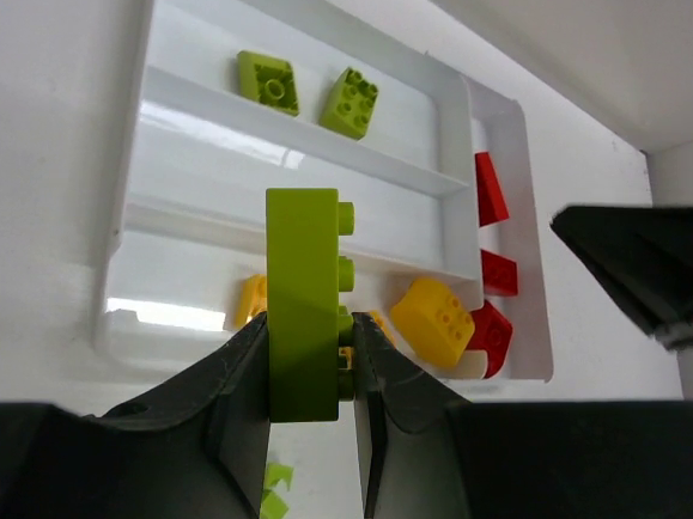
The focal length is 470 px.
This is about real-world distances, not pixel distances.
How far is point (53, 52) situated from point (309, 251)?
0.227m

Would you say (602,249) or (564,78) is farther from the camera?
(564,78)

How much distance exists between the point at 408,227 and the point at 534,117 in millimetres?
283

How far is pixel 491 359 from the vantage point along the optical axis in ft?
1.241

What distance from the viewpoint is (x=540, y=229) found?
51.5cm

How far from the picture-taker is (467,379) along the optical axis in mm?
330

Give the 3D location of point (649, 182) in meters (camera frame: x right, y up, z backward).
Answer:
(0.510, 0.130, -0.793)

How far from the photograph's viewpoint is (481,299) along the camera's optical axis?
363 millimetres

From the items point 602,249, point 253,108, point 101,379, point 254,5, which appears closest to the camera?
point 101,379

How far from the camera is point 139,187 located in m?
0.263

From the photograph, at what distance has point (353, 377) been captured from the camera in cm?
12.7

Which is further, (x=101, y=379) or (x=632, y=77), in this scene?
(x=632, y=77)

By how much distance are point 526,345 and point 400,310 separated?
154 millimetres

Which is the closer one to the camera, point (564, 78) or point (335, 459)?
point (335, 459)

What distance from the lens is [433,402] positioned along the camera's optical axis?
7.8cm

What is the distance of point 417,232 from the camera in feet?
1.275

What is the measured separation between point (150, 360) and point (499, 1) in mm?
500

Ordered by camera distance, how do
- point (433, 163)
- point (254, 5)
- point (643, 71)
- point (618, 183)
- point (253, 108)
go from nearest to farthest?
point (253, 108)
point (254, 5)
point (433, 163)
point (643, 71)
point (618, 183)

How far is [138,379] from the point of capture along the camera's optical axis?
243 mm

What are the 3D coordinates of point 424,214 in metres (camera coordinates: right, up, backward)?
(0.066, 0.038, -0.398)

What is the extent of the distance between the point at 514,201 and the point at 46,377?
15.65 inches

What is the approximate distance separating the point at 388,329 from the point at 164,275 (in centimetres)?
16.5

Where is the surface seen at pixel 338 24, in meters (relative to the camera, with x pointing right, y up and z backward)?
(-0.006, 0.177, -0.355)
